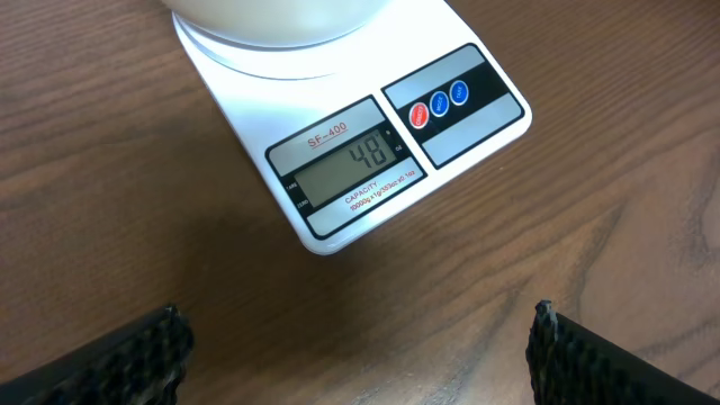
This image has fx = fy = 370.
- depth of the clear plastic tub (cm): no clear plastic tub visible
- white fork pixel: not in this picture
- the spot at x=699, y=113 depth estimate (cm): 23.4
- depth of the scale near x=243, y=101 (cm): 19.2
